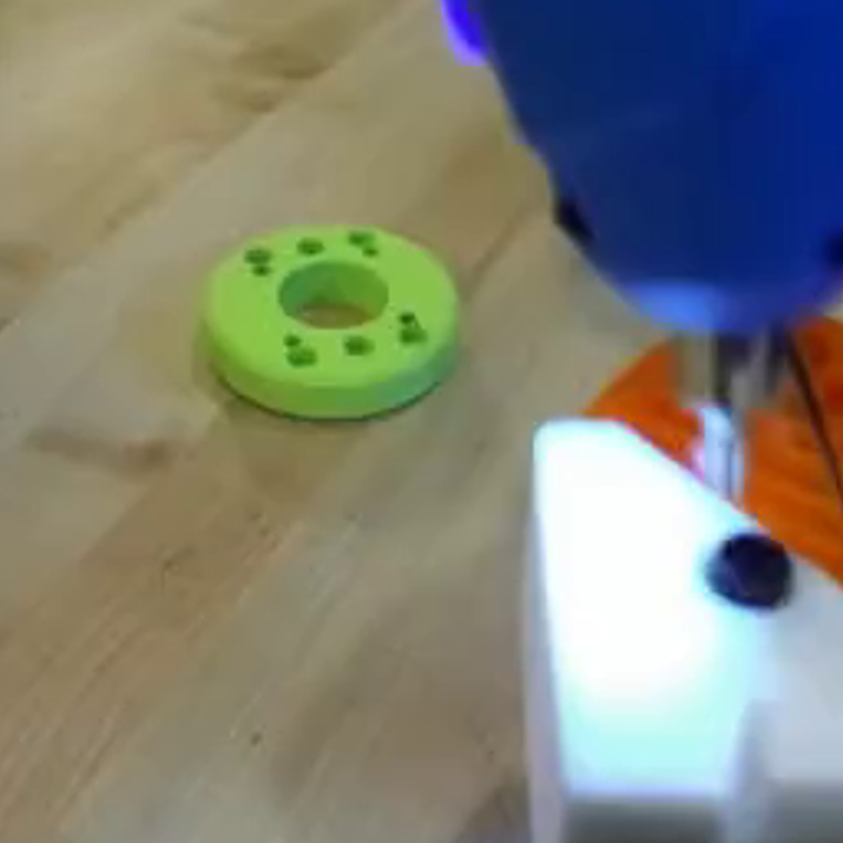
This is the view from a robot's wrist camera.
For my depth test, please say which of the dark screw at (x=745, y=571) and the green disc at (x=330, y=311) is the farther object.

The more distant is the green disc.

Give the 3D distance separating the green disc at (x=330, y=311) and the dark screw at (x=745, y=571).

Just about 33.6 cm.

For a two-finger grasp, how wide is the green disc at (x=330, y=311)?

Roughly 8.5 cm.

